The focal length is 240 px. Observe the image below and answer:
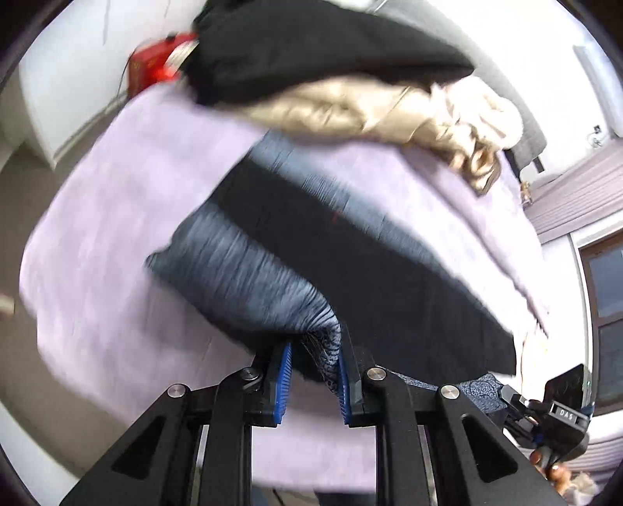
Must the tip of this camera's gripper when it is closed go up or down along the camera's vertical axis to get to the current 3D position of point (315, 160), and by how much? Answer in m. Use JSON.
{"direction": "up", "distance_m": 0.193}

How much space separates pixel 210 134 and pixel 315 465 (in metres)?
0.45

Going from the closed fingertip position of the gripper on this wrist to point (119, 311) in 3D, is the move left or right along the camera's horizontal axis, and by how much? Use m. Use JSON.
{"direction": "left", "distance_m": 0.174}

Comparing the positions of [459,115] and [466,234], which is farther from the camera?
[466,234]

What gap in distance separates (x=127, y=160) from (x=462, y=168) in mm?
752

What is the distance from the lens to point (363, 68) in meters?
0.28

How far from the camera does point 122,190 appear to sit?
0.20 metres

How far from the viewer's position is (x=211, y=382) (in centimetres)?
20.1

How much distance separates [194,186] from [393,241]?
11.21 inches

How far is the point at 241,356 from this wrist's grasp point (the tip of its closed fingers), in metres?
0.13

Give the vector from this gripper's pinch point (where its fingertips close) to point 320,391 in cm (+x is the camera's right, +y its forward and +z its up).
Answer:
(0.9, 11.7, -10.9)

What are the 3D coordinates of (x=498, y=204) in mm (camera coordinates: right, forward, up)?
(729, 718, 240)

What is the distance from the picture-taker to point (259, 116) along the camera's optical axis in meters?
0.30

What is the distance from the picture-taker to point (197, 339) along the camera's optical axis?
0.683 feet

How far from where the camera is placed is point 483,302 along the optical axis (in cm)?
46.6

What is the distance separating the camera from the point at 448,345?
0.35m

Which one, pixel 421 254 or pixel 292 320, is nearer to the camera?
pixel 292 320

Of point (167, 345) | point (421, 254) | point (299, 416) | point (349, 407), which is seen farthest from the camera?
point (421, 254)

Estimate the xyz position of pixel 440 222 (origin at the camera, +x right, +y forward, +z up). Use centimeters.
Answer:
(27.5, 46.5, 9.3)

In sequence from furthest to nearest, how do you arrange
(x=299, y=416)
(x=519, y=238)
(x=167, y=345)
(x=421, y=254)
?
(x=519, y=238) → (x=421, y=254) → (x=299, y=416) → (x=167, y=345)

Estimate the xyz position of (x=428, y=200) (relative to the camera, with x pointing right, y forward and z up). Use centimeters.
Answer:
(24.9, 46.7, 14.0)

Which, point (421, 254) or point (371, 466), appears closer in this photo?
point (371, 466)

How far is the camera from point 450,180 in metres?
0.52

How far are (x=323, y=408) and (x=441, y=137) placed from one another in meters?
0.51

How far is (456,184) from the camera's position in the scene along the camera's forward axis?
1.755 feet

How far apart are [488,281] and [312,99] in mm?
601

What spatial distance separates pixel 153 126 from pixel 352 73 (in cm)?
30.6
